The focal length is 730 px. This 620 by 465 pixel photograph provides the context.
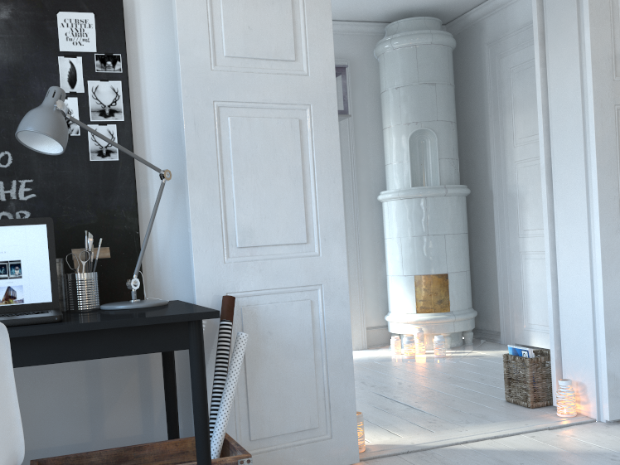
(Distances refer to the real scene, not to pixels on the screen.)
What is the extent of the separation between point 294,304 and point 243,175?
543mm

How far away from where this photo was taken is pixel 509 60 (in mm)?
5955

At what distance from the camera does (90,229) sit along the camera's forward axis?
2.67 metres

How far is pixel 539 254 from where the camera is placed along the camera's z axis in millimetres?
5717

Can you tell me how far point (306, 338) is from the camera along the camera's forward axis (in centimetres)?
290

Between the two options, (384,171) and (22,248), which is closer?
(22,248)

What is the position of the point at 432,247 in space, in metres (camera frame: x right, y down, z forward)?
(0.99, 0.12, 6.00)

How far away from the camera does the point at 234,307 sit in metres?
2.68

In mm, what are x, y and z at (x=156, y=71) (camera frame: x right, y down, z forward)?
(-591, -616, 2839)

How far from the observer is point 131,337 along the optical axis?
206 centimetres

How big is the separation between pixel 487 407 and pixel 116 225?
229 cm

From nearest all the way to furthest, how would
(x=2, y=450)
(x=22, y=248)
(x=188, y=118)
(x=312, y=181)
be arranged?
1. (x=2, y=450)
2. (x=22, y=248)
3. (x=188, y=118)
4. (x=312, y=181)

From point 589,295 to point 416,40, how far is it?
3.16 metres

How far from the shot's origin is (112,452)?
2.42 meters

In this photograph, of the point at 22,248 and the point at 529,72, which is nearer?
the point at 22,248

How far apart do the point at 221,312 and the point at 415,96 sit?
153 inches

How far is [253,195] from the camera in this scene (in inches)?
111

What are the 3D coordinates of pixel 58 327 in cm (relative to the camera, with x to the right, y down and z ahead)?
(-67, 26, 194)

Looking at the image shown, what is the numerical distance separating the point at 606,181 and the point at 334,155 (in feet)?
4.46

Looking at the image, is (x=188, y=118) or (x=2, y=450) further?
(x=188, y=118)

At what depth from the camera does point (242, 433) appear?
275 cm

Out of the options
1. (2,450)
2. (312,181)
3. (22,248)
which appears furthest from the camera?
(312,181)

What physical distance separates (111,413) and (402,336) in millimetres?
3877
